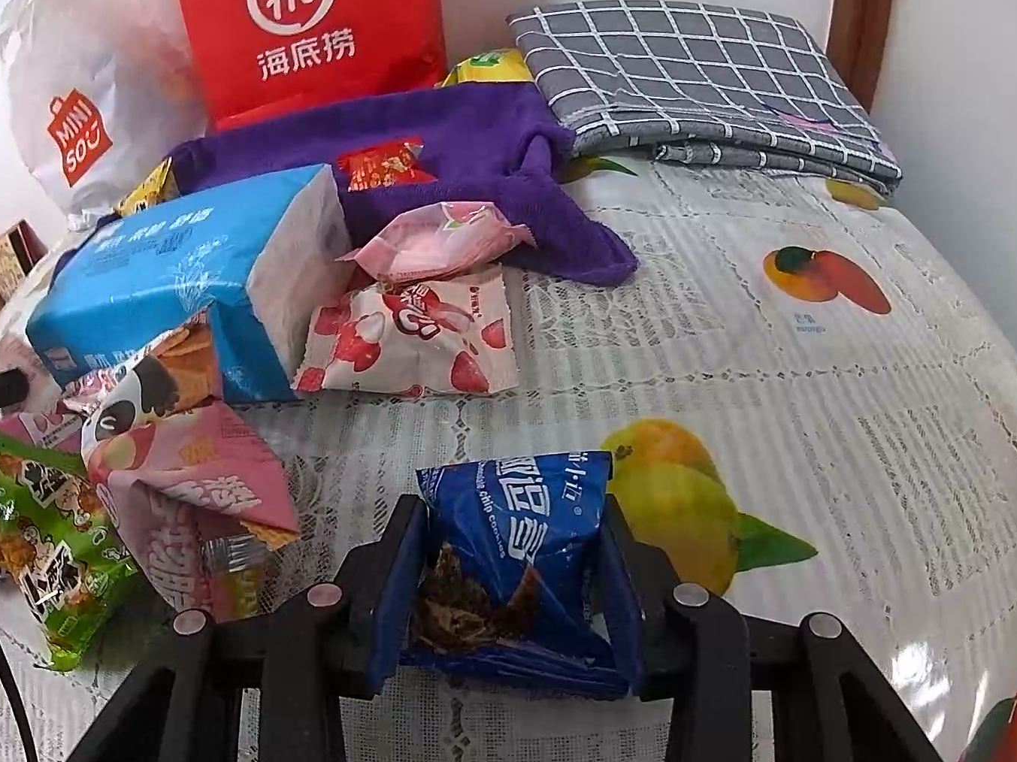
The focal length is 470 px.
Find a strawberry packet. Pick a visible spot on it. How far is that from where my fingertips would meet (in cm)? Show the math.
Where the fingertips would meet: pixel (511, 517), depth ≈ 12.9 cm
Strawberry packet: pixel (441, 337), depth ≈ 14.6 cm
Forward = object depth - fingertip depth = 14.6 - 12.9 = 1.7 cm
Right of the fingertips ≈ -2.2 cm
Down from the fingertips ≈ -5.3 cm
Distance = √(forward² + right² + down²) = √(1.7² + (-2.2)² + (-5.3)²) = 6.0 cm
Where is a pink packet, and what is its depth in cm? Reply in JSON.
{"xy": [445, 239], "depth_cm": 16.7}
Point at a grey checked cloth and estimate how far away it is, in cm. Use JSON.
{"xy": [691, 83], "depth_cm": 30.2}
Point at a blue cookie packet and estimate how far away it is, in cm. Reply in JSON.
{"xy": [512, 534], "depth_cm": 9.9}
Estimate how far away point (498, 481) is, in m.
0.11
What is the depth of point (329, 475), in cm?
13.9
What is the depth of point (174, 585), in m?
0.08
